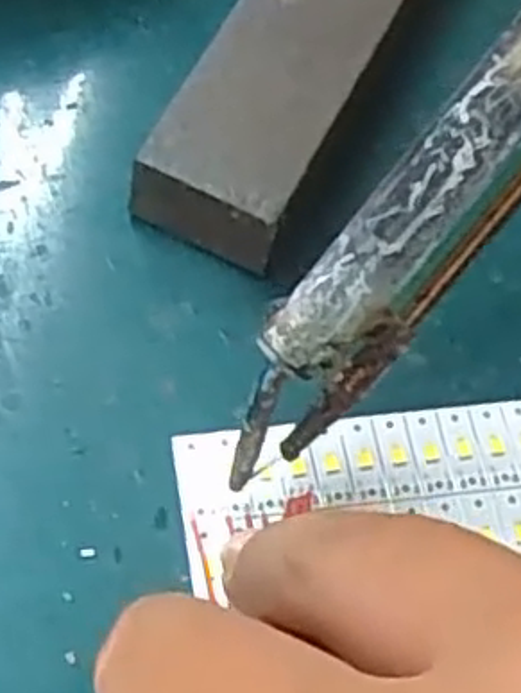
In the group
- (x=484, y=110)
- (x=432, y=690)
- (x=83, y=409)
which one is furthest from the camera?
(x=83, y=409)

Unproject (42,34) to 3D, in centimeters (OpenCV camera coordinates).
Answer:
(-5.1, -7.3, 24.2)

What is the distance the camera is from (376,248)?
0.168 meters

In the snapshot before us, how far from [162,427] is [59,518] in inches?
1.05

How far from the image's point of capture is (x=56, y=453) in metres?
0.198

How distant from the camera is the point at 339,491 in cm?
20.2

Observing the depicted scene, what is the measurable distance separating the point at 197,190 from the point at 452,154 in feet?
0.195

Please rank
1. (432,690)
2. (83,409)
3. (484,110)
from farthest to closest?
1. (83,409)
2. (484,110)
3. (432,690)

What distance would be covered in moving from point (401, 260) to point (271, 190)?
0.152 ft

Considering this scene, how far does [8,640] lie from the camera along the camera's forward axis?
18.2 cm

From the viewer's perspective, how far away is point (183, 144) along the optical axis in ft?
0.688

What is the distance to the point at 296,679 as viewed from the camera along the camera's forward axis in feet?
0.368

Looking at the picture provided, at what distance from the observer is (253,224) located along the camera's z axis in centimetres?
20.7

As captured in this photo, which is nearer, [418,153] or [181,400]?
[418,153]

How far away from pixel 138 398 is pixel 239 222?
0.040 metres

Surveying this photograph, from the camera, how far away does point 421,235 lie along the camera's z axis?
16.8 centimetres

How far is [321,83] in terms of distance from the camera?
0.728 feet

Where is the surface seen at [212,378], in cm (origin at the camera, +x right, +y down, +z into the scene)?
(-1.0, 0.6, 21.0)

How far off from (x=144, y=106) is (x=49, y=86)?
0.022 m

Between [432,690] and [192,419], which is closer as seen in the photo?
[432,690]

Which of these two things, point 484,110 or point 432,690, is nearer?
point 432,690

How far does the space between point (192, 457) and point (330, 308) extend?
47 millimetres

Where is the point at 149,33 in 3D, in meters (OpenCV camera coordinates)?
(-0.026, -0.073, 0.246)
